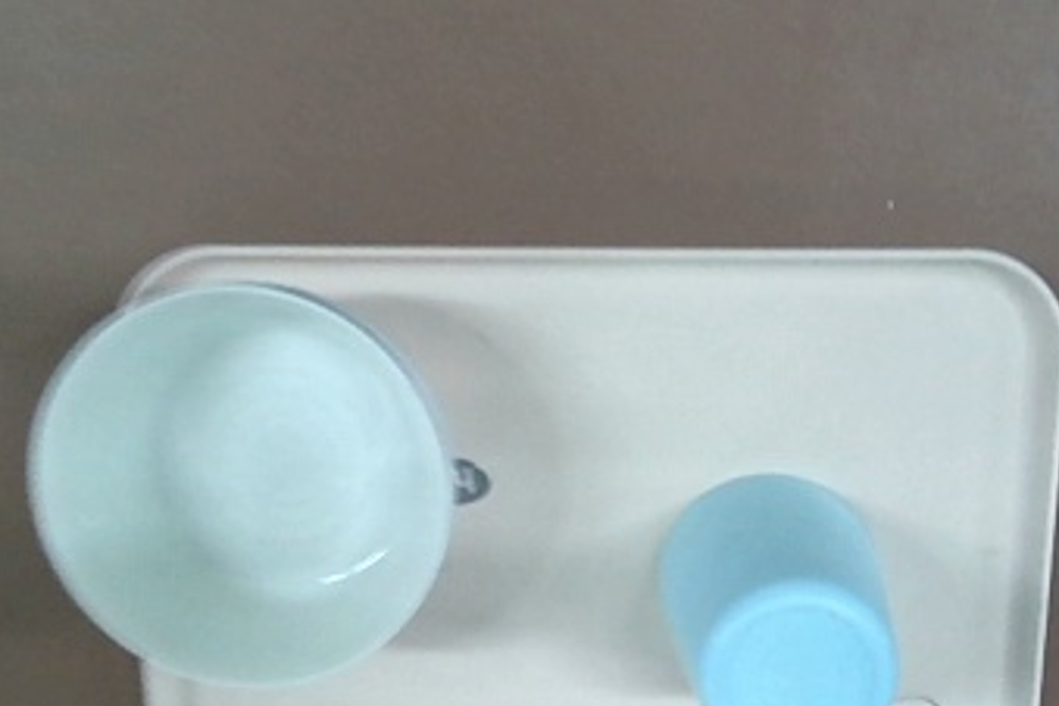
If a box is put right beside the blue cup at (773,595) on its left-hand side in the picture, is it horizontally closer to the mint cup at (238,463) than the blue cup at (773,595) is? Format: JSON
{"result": "yes"}
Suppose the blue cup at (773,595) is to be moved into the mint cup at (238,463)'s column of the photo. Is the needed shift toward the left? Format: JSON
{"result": "yes"}
